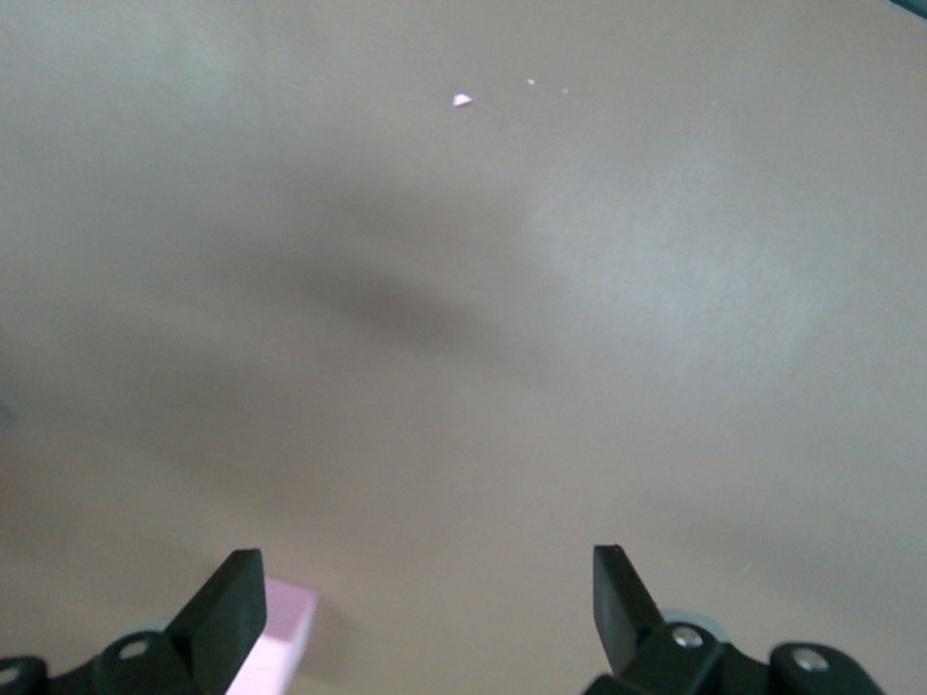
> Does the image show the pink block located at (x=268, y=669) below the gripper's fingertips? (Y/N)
Y
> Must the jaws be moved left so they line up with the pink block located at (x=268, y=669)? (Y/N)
Y
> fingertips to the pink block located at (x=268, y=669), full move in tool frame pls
129 millimetres left, 194 millimetres down and 213 millimetres forward
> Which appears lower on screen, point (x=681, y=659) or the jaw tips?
point (x=681, y=659)
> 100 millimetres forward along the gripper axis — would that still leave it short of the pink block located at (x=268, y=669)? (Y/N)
Y
